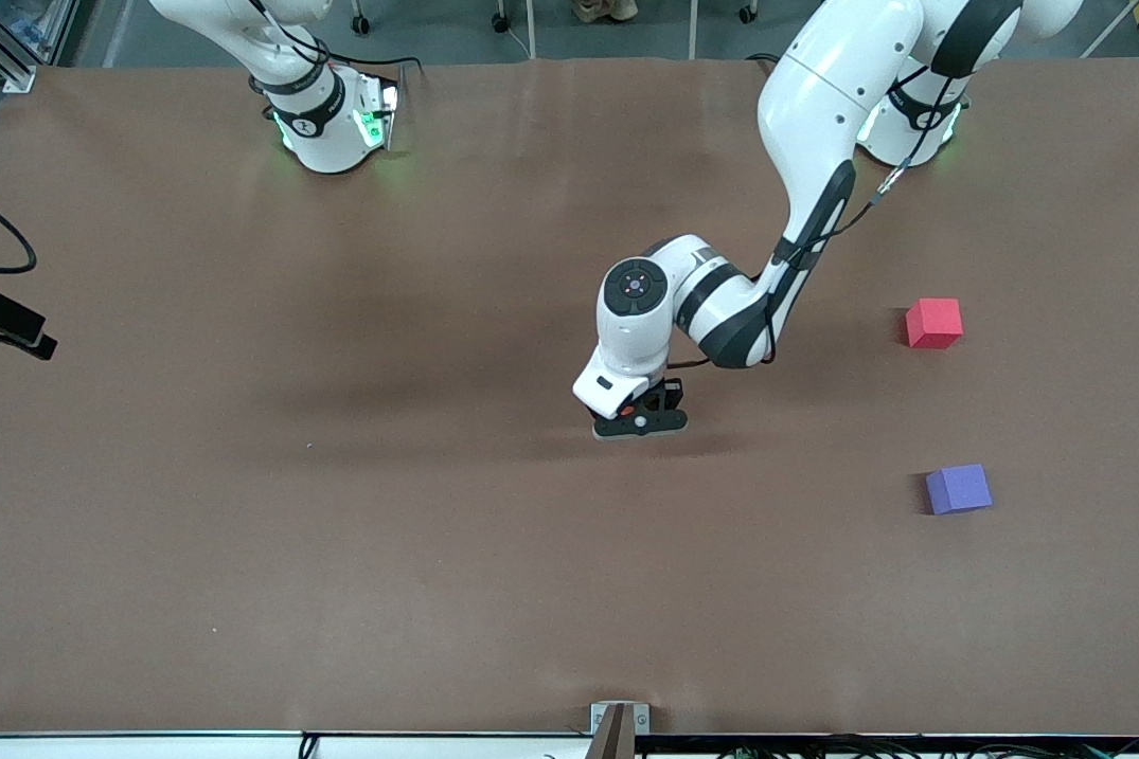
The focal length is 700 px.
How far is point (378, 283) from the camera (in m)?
1.214
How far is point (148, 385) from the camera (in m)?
1.150
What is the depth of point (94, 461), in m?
1.106
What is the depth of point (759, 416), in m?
1.113
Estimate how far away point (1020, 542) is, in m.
1.037
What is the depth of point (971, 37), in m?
0.692
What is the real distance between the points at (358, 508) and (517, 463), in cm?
25.2
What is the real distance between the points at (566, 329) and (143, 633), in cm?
77.1
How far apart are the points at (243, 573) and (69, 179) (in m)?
0.848
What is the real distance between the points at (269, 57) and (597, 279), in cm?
60.4
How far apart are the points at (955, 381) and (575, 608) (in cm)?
70.2
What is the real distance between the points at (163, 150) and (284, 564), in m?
0.840
